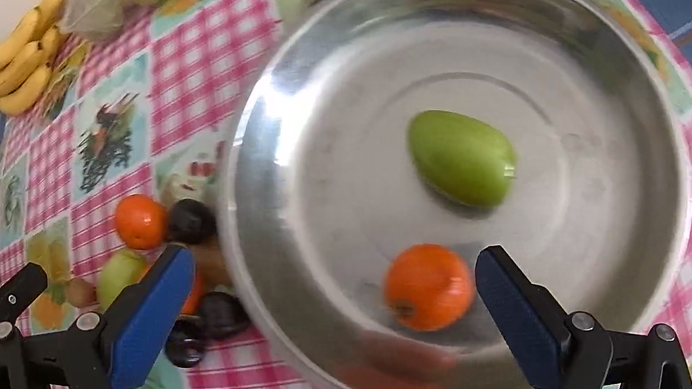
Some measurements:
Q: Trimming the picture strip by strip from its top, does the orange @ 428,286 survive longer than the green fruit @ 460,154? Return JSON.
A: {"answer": "yes"}
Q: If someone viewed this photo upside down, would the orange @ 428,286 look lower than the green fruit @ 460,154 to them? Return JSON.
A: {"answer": "no"}
